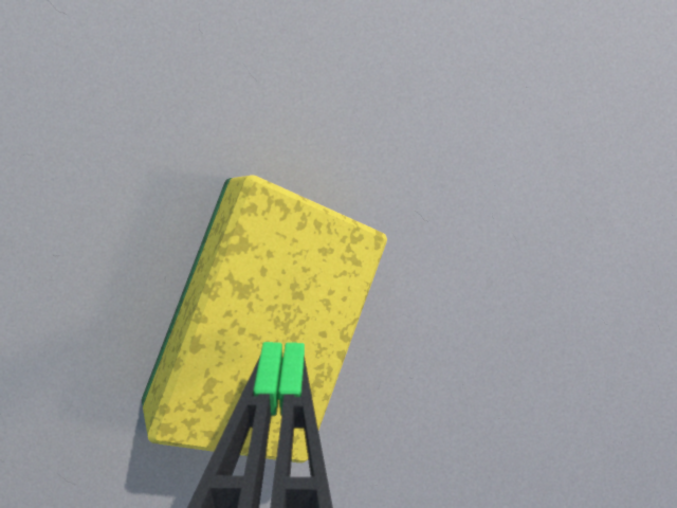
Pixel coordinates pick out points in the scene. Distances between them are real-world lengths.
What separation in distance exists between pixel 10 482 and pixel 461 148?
210 mm

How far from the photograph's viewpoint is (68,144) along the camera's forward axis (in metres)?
0.141

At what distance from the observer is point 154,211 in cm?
15.4

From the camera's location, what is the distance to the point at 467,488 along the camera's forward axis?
9.34 inches

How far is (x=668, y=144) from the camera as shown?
0.282 m

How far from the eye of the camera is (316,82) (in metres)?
0.175

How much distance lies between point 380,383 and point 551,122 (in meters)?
0.157

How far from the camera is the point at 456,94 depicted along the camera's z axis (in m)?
0.205

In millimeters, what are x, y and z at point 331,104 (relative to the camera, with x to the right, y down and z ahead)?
(-3, -58, 178)

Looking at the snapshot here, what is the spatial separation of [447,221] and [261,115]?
0.097m

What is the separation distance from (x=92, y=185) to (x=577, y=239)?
0.778 ft

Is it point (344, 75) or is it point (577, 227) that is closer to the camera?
point (344, 75)

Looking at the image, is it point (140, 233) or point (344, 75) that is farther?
point (344, 75)

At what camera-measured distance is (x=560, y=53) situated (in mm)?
231

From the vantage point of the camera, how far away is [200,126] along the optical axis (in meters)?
0.157

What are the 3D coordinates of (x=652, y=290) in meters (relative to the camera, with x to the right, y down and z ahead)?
(0.201, 0.023, 0.293)

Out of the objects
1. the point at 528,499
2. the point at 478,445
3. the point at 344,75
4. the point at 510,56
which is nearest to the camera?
the point at 344,75
